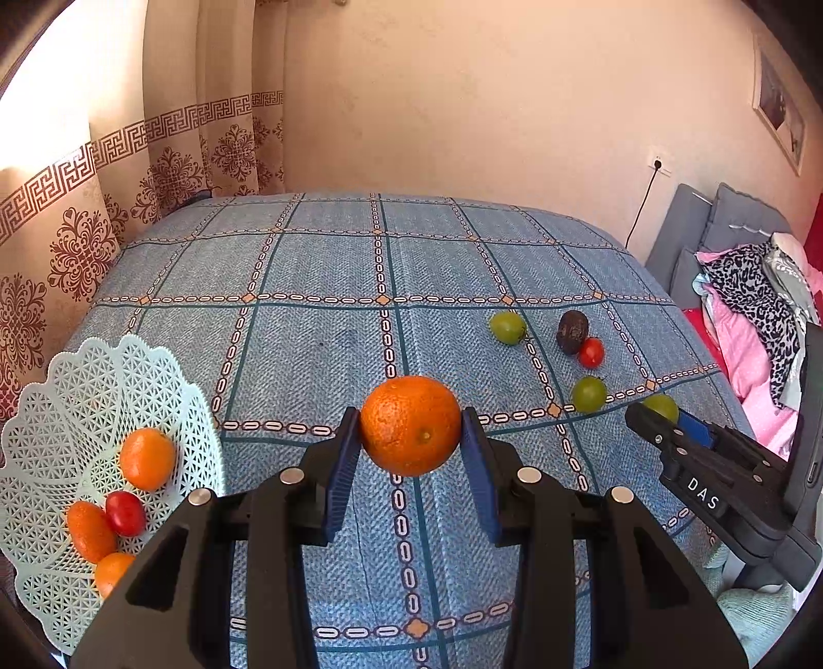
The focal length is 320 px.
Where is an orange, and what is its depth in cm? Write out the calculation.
Position in the image: (410, 417)
Edges: (360, 426), (460, 426)
Size in the image = 460 - 360 = 100 px
Physical size ≈ 3.7 cm
Depth = focal length · physical size / size in the image = 320 · 3.7 / 100 = 11.8 cm
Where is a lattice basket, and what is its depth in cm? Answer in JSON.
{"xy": [149, 395], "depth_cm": 15.7}
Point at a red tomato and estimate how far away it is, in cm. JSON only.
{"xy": [590, 356], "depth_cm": 25.1}
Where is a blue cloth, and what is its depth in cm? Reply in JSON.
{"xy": [287, 305], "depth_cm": 26.8}
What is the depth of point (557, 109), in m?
0.837
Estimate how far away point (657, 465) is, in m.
0.186
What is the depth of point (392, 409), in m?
0.111
